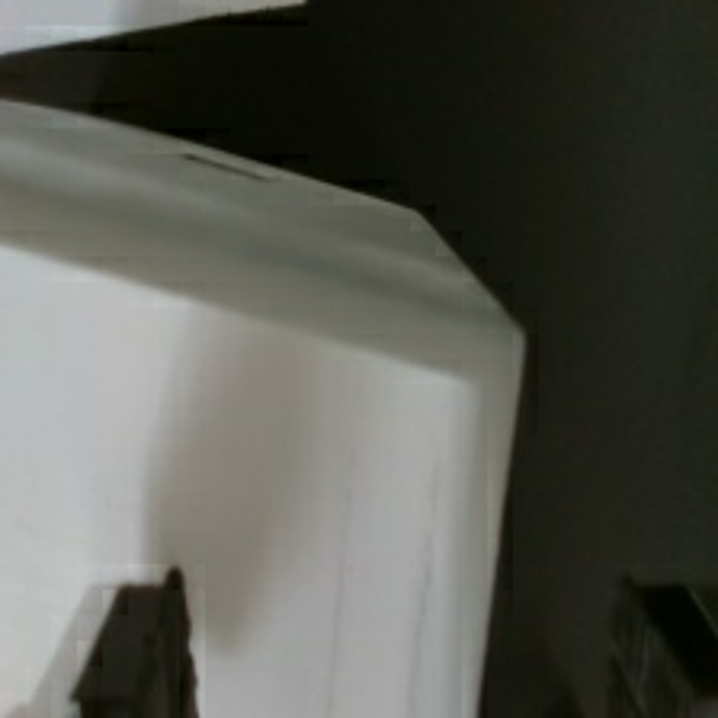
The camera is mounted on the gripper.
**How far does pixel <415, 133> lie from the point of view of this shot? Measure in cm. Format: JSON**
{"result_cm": 17.2}

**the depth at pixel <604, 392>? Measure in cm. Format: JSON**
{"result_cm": 18.3}

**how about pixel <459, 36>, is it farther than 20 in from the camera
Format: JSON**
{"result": false}

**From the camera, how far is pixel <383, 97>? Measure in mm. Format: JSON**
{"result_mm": 170}

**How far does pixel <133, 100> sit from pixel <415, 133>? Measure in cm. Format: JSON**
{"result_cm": 9.5}

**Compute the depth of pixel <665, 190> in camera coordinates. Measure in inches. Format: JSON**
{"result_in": 6.9}

